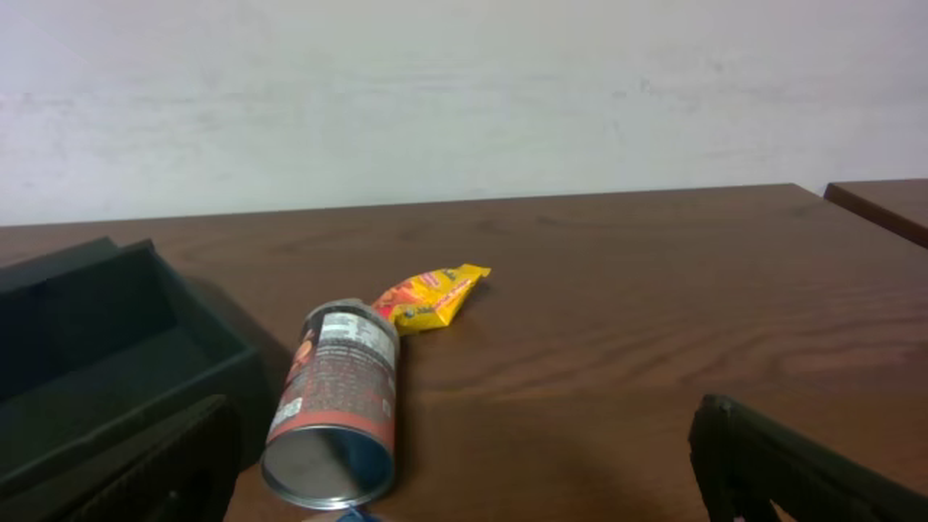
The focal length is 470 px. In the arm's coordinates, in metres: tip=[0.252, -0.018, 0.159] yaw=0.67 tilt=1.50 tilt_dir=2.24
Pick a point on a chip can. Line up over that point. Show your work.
Chip can: at (326, 461)
Where the gripper would land: below the image
Gap right in the image: about -0.071 m
Gap up in the image: about 0.089 m
Image right, in the arm's axes = (cos(yaw), sin(yaw)) = (cos(0.67), sin(0.67)) = (0.784, 0.621)
Image up, in the arm's axes = (-sin(yaw), cos(yaw)) = (-0.621, 0.784)
Move = gap right * image right + gap up * image up = -0.071 * (0.784, 0.621) + 0.089 * (-0.621, 0.784) = (-0.111, 0.026) m
New position = tip + move = (0.252, -0.018) + (-0.111, 0.026) = (0.141, 0.008) m
Distance to move = sqrt((-0.111)^2 + 0.026^2) = 0.114 m
Lined up to begin with (within 0.02 m)? 0.114 >= 0.02, so no
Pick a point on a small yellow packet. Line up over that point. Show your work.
Small yellow packet: at (421, 303)
Where the gripper would land: below the image
Gap right in the image: about -0.038 m
Gap up in the image: about 0.245 m
Image right, in the arm's axes = (cos(yaw), sin(yaw)) = (cos(0.67), sin(0.67)) = (0.784, 0.621)
Image up, in the arm's axes = (-sin(yaw), cos(yaw)) = (-0.621, 0.784)
Move = gap right * image right + gap up * image up = -0.038 * (0.784, 0.621) + 0.245 * (-0.621, 0.784) = (-0.182, 0.168) m
New position = tip + move = (0.252, -0.018) + (-0.182, 0.168) = (0.070, 0.150) m
Distance to move = sqrt((-0.182)^2 + 0.168^2) = 0.248 m
Lined up to begin with (within 0.02 m)? 0.248 >= 0.02, so no
